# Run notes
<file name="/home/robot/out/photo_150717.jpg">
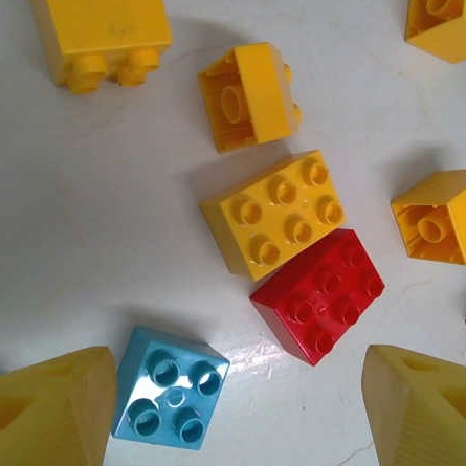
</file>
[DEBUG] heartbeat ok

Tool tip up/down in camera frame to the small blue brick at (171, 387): down
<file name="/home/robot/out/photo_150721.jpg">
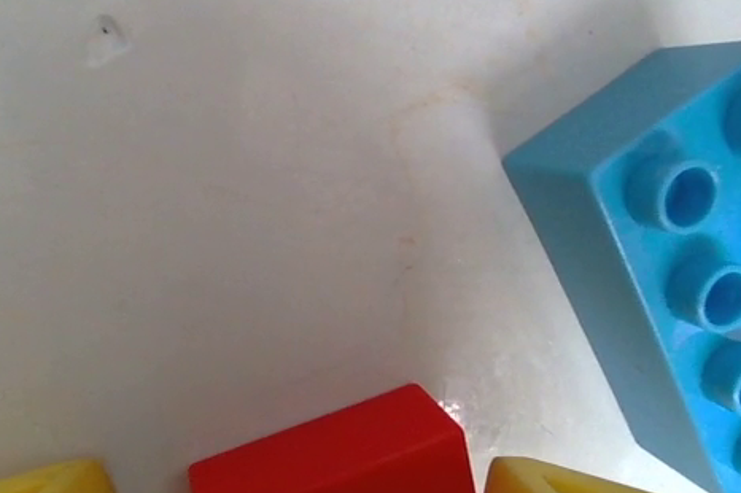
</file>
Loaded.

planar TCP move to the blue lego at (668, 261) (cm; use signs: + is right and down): 5.1, -3.6
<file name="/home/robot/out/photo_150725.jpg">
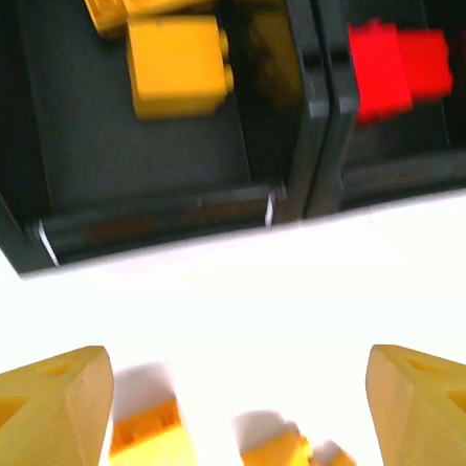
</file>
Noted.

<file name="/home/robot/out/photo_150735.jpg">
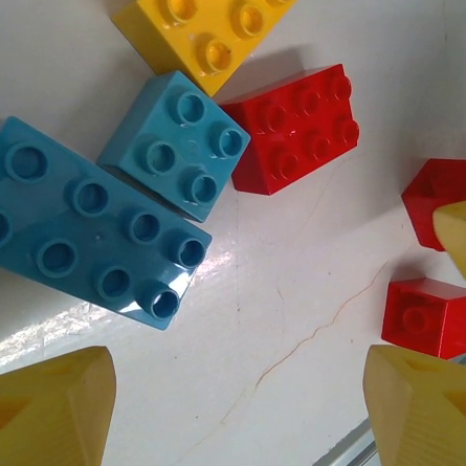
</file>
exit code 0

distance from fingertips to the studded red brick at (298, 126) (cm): 8.2
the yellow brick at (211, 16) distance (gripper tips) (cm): 9.3
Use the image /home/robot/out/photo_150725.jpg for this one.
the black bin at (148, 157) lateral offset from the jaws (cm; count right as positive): -4.3
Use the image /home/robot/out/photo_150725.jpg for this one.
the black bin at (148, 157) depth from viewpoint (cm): 20.1
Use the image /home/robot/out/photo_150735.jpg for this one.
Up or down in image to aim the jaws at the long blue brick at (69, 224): up
